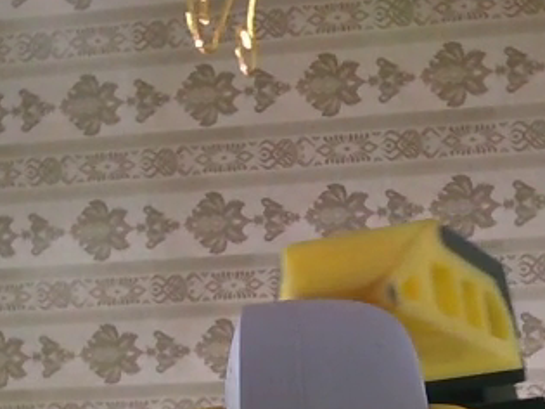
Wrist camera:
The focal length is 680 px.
Q: Depth-wise, the spot at pixel (54, 323) or the spot at pixel (525, 80): which comes first?
A: the spot at pixel (525, 80)
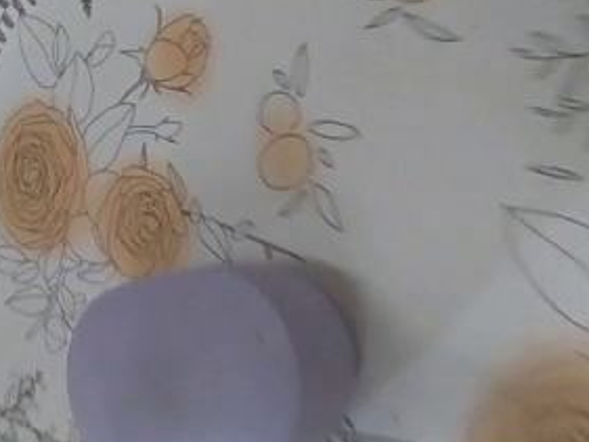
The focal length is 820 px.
Q: Depth-wise, the spot at pixel (546, 3) or the spot at pixel (212, 38): which comes first?
A: the spot at pixel (546, 3)
